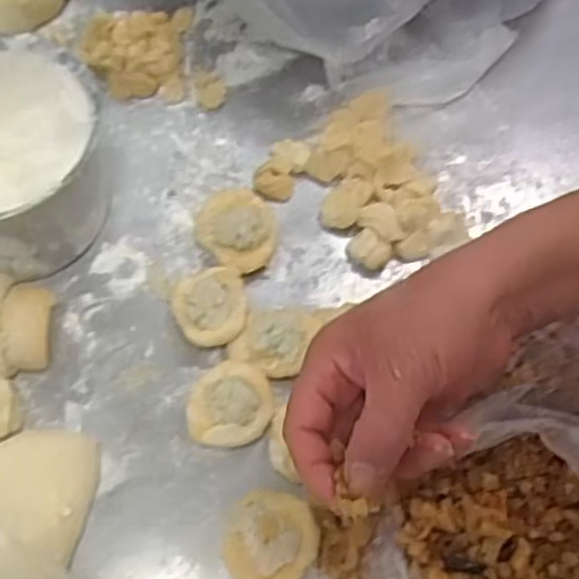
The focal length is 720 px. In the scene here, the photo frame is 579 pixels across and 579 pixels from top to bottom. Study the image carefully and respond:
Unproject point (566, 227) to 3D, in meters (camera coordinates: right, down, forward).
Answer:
(0.128, -0.027, 0.365)

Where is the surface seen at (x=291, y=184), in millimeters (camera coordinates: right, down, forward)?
(-2, -76, 562)

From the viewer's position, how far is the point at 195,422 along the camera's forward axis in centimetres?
44.3

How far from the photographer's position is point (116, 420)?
1.502 ft

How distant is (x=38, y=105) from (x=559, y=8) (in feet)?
1.453

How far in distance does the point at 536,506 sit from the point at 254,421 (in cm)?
16.8

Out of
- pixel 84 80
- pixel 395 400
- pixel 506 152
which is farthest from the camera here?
pixel 506 152

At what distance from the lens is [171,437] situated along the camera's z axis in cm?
45.7

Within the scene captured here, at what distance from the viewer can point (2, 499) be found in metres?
0.381

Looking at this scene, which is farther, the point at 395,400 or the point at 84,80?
the point at 84,80

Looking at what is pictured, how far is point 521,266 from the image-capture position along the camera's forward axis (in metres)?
0.359

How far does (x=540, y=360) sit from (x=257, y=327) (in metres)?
0.172

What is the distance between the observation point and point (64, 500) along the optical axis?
405 mm

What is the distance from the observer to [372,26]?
55.4cm

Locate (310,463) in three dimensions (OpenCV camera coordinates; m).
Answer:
(0.009, 0.087, 0.351)

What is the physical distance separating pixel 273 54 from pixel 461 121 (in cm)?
16.4

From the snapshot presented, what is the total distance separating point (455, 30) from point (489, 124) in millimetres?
91

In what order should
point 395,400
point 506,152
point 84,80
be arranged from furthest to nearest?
1. point 506,152
2. point 84,80
3. point 395,400

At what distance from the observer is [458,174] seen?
0.588 meters

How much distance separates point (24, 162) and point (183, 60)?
181 mm

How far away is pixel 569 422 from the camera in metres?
0.416
